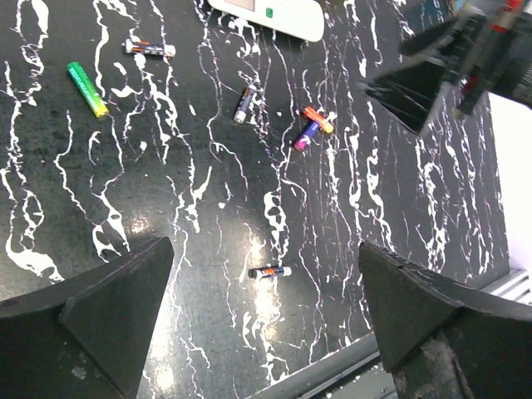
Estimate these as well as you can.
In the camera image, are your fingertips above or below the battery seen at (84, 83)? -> below
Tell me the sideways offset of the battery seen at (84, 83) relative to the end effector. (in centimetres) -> left by 14.2
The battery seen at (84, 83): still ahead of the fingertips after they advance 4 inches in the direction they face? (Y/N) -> Y
